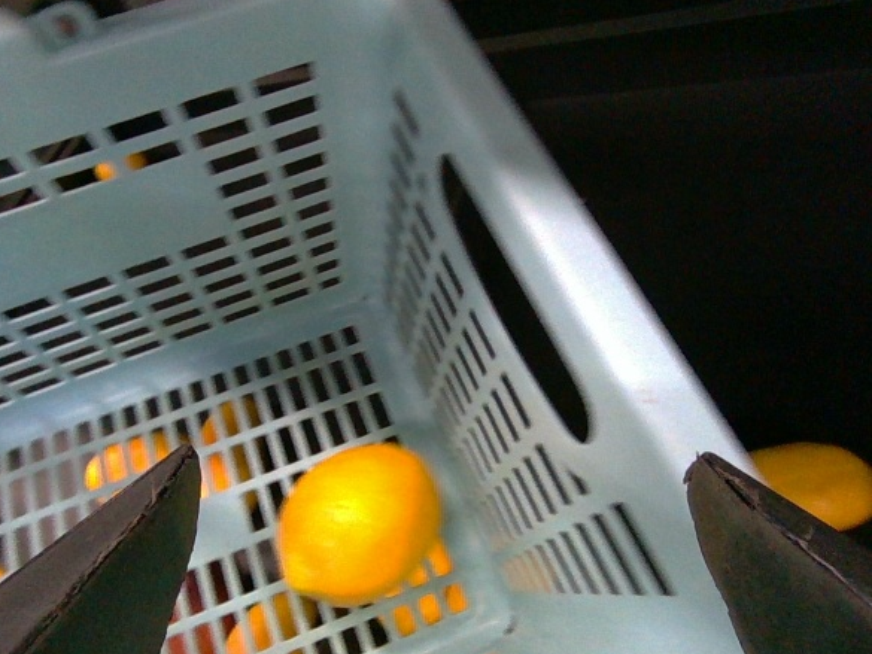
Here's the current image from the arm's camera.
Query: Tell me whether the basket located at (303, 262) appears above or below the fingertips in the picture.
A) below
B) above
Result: B
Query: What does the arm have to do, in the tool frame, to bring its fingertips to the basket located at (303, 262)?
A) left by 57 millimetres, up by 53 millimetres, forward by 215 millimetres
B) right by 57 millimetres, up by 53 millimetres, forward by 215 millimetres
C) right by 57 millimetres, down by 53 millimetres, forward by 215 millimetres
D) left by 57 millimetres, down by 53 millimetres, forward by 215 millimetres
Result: D
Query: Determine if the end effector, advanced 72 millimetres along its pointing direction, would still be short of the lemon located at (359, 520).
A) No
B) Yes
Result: B
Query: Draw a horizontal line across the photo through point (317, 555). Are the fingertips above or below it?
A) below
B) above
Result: B
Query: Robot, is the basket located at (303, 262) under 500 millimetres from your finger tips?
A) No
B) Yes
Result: B
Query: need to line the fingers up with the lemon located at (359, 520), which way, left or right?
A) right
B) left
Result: B
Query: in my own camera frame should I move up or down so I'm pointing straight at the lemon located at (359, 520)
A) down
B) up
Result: A
